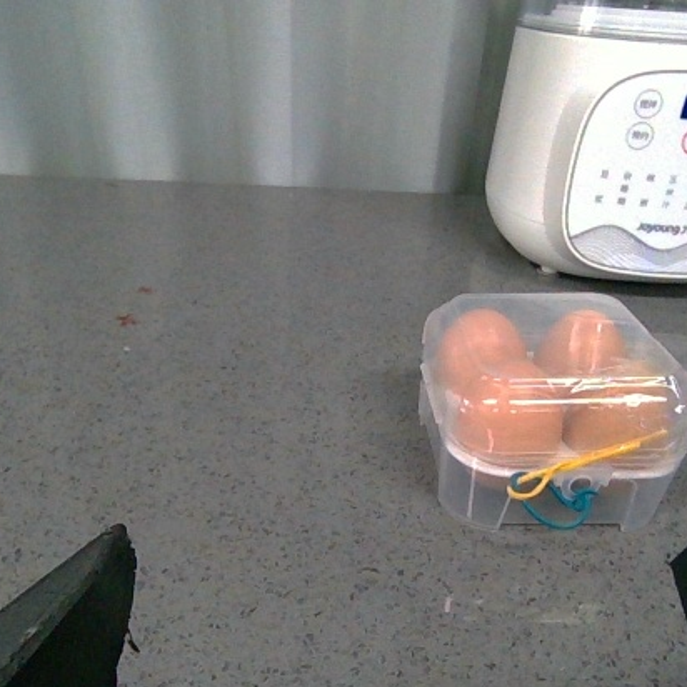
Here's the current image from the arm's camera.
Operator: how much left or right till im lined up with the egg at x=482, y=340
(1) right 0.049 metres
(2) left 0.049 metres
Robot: (1)
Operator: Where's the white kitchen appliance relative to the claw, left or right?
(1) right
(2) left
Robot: (1)
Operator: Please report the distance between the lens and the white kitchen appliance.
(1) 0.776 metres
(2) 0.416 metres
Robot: (2)
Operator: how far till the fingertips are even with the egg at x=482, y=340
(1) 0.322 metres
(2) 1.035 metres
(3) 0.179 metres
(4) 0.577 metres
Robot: (3)
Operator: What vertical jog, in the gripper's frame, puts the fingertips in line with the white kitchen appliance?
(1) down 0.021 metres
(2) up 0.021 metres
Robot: (2)
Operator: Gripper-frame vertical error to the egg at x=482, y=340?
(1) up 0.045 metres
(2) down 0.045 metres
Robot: (2)
